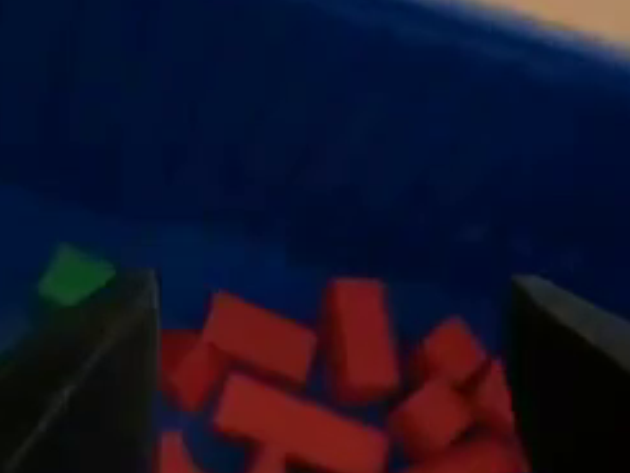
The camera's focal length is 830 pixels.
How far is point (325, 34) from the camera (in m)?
0.362
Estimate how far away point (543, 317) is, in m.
0.091
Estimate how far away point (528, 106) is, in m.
0.391
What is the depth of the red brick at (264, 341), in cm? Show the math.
True size ~ 6.1 cm
Edges: (209, 318), (311, 362)
Size in the image = sqrt((311 - 209)**2 + (362 - 318)**2) = 111 px
Depth = focal length * true size / size in the image = 830 * 6.1 / 111 = 45.6 cm
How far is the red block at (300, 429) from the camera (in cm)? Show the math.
True size ~ 9.4 cm
Edges: (219, 399), (385, 462)
Size in the image = sqrt((385 - 219)**2 + (462 - 399)**2) = 178 px
Depth = focal length * true size / size in the image = 830 * 9.4 / 178 = 43.8 cm
